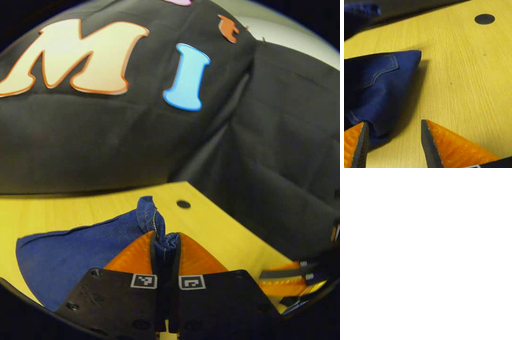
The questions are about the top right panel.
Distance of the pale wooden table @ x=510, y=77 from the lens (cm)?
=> The depth is 31.7 centimetres.
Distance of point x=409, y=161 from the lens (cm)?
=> The depth is 25.8 centimetres.
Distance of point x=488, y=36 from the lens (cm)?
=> The depth is 40.9 centimetres.
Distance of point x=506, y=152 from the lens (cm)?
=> The depth is 23.0 centimetres.
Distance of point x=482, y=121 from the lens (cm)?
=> The depth is 27.9 centimetres.
